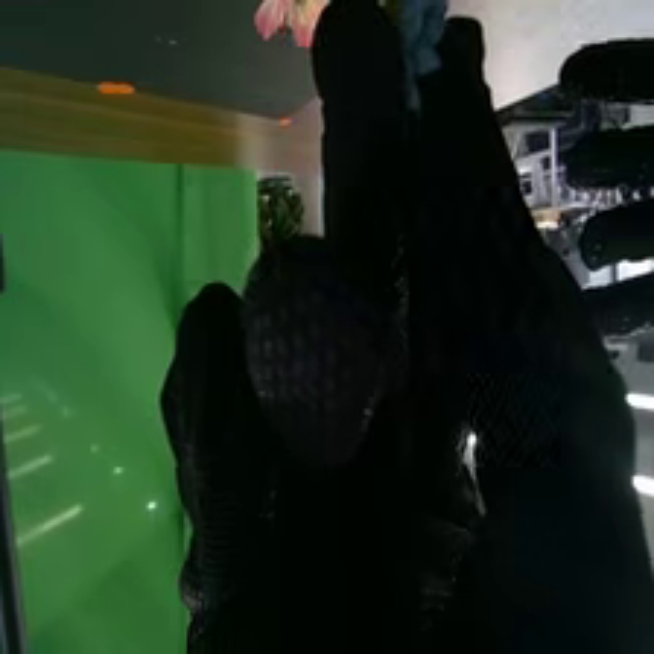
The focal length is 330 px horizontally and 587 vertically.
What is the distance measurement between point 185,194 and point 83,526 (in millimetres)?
700

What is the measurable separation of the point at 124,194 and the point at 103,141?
0.881 m

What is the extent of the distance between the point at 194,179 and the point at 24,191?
0.517 metres

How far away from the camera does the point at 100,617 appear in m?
1.000

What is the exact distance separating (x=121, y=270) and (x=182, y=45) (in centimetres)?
100.6

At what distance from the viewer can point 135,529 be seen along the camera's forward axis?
1090mm

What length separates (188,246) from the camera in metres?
1.249

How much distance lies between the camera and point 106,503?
1015mm

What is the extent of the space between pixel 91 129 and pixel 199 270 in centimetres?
104.4

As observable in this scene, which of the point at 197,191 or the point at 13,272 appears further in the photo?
the point at 197,191

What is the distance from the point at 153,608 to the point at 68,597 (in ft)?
0.889

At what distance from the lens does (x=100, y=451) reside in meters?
1.000

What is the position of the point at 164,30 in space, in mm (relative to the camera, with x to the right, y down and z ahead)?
(-100, -101, 199)

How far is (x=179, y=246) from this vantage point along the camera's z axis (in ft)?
4.005

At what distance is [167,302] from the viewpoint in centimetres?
118.0

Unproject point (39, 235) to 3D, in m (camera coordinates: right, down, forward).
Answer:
(-0.777, -0.135, 0.873)

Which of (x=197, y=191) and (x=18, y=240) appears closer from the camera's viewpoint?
(x=18, y=240)

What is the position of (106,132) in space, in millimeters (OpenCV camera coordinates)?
(-203, -98, 297)

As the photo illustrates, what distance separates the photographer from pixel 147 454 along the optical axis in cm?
112.1

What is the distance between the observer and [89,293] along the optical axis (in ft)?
3.180
